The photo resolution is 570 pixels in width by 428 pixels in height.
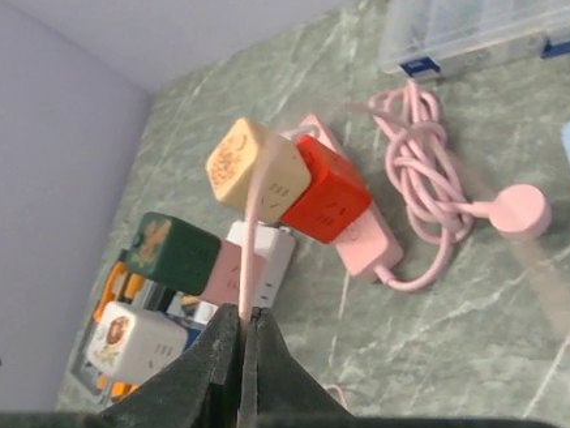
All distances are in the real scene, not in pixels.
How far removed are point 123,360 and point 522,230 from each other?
31.2 centimetres

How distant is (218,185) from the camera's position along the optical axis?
1.456 feet

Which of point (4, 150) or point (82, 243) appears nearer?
point (4, 150)

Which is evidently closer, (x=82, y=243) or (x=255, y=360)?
(x=255, y=360)

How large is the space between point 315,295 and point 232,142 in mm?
169

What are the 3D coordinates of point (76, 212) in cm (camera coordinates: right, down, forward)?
(-33.2, -0.3, 89.1)

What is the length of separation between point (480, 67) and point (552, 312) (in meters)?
0.227

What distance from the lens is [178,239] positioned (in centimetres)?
47.1

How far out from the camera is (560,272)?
1.244ft

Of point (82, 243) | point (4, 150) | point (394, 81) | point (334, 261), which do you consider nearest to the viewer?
point (334, 261)

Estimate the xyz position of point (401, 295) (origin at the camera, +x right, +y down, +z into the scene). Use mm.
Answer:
(94, 67, 460)

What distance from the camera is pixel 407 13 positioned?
0.525 metres

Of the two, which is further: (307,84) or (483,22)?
(307,84)

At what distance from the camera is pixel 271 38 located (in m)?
0.765

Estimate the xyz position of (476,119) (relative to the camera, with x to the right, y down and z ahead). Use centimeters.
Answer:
(15.9, -7.8, 47.9)

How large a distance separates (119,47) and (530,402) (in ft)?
2.530

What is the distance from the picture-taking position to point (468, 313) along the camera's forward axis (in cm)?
41.3

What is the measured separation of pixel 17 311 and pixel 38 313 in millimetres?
31

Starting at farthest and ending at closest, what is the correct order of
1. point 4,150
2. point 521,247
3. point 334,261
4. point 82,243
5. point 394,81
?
1. point 82,243
2. point 4,150
3. point 394,81
4. point 334,261
5. point 521,247

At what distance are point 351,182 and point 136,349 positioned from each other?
0.726 feet

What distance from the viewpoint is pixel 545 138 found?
1.399 feet

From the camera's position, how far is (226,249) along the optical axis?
506 mm

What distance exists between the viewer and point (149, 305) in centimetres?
68.1
